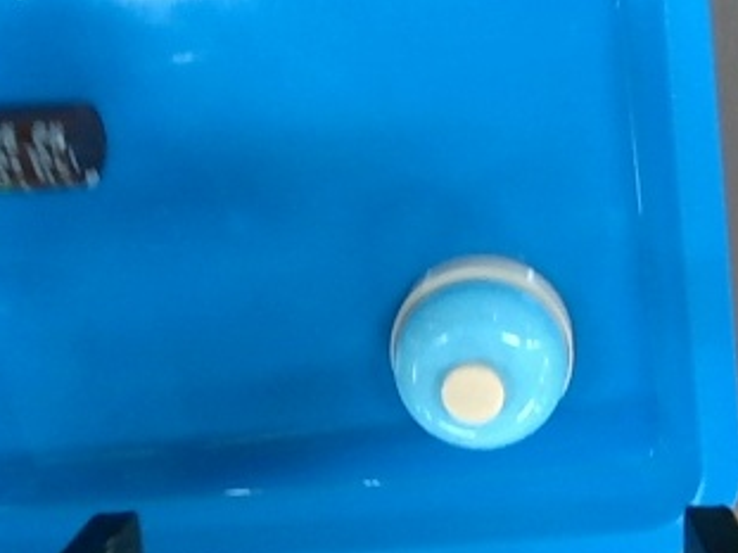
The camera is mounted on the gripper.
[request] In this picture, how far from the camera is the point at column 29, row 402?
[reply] 0.377 meters.
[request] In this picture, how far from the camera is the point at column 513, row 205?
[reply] 0.316 meters.
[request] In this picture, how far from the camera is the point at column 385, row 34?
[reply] 0.305 meters.
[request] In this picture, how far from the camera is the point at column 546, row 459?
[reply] 0.343 meters.
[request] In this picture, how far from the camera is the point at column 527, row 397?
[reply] 0.300 meters.
